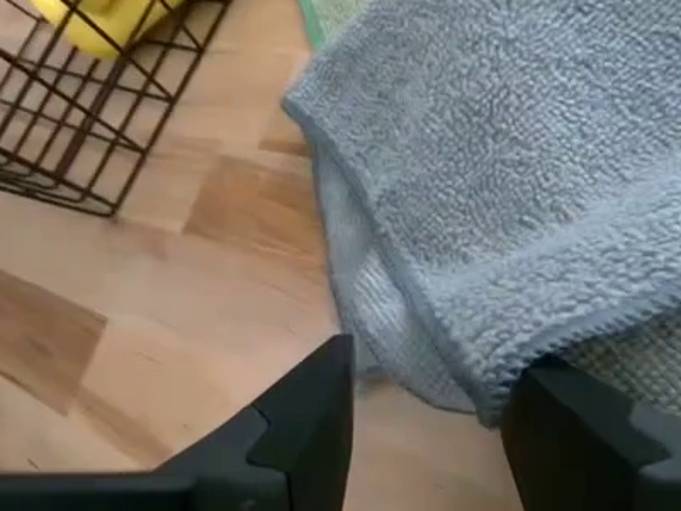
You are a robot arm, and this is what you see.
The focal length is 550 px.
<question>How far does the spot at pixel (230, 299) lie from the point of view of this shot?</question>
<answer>217 mm</answer>
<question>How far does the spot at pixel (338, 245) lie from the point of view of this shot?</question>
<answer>173 mm</answer>
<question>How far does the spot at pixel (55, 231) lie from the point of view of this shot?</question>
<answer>282 mm</answer>
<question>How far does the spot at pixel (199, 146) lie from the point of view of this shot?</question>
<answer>254 mm</answer>
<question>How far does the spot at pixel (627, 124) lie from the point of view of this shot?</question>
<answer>114 mm</answer>
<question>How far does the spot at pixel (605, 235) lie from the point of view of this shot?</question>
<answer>96 mm</answer>
